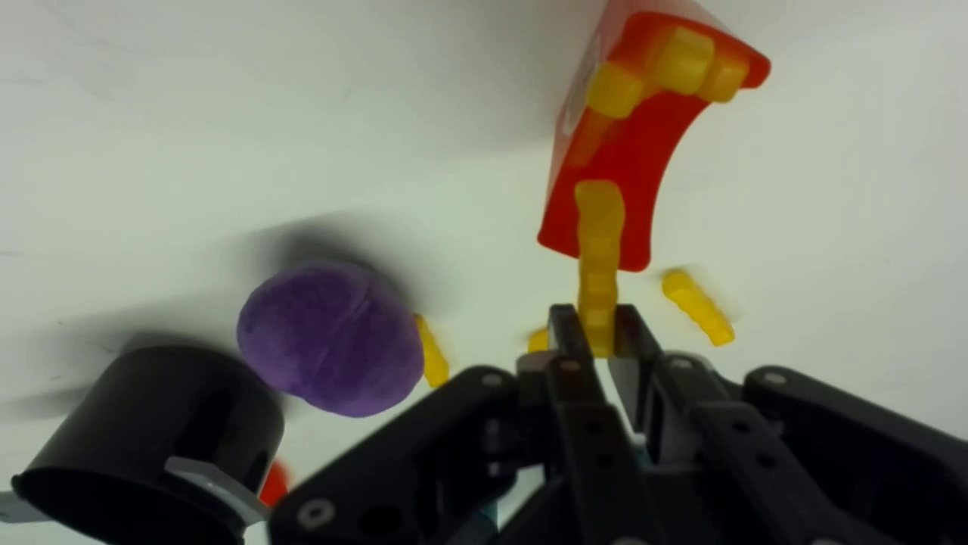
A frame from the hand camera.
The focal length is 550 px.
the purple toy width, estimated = 8.6cm
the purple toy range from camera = 23.9cm
